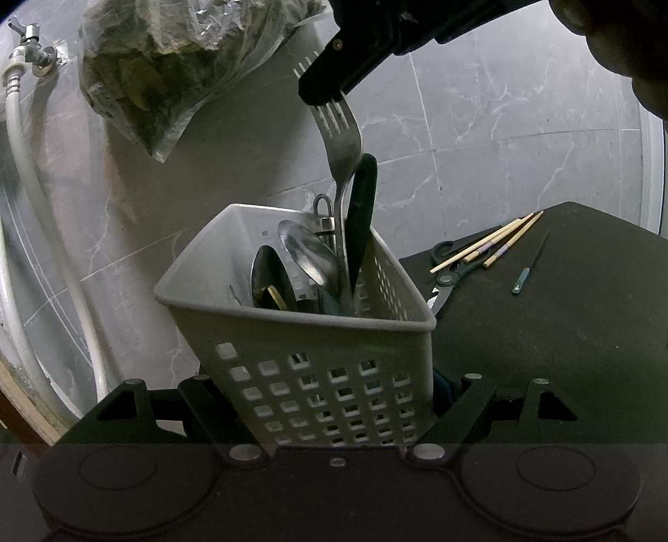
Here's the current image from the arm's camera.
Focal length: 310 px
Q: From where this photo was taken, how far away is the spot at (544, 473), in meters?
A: 0.042 meters
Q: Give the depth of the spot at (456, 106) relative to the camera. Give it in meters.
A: 0.360 meters
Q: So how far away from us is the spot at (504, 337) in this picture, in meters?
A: 0.247 meters
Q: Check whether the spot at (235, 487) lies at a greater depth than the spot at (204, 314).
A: no
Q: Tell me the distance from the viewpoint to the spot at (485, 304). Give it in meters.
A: 0.293 meters
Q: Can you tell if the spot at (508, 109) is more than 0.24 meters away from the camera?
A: yes
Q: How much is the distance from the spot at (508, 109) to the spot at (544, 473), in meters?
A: 0.514 meters
